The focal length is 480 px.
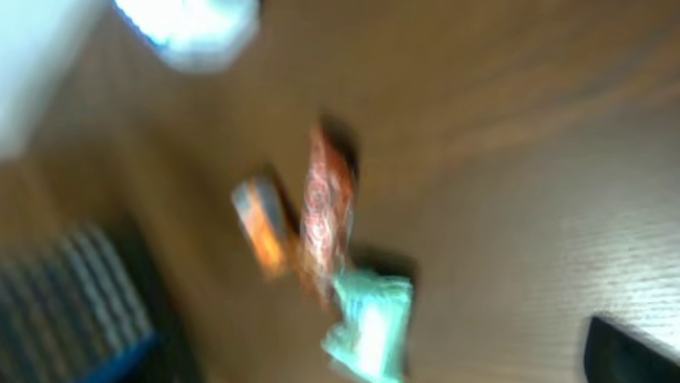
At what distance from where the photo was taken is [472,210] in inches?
13.42

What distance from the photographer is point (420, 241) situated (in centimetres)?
38.1

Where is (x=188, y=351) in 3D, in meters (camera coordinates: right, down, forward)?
(-0.232, 0.247, 0.747)

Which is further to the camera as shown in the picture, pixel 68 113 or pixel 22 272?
pixel 68 113

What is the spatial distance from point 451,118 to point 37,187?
0.936m

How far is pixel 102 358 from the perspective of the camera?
0.643m

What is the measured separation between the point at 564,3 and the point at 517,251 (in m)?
0.163

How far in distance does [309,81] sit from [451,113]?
0.135 meters

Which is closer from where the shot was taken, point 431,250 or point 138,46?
point 431,250

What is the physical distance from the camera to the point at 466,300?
1.220ft

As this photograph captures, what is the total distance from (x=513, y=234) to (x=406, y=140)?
0.104 meters

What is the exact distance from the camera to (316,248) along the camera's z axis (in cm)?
43.1

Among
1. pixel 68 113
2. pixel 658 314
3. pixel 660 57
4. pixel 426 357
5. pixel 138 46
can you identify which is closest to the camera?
pixel 660 57

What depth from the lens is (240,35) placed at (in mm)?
438

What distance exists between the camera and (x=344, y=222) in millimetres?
424

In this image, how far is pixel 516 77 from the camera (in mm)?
289

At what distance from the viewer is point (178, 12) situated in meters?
0.369

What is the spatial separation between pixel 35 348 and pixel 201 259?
0.216 m

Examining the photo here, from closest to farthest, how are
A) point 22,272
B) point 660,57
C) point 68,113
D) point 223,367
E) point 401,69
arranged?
point 660,57
point 401,69
point 22,272
point 223,367
point 68,113

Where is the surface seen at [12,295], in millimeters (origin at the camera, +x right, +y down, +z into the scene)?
(-393, 125, 591)

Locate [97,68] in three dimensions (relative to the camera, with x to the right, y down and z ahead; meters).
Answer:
(-0.316, -0.162, 0.637)

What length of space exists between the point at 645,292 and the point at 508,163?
11.4 cm

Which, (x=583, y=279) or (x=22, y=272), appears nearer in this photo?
(x=583, y=279)
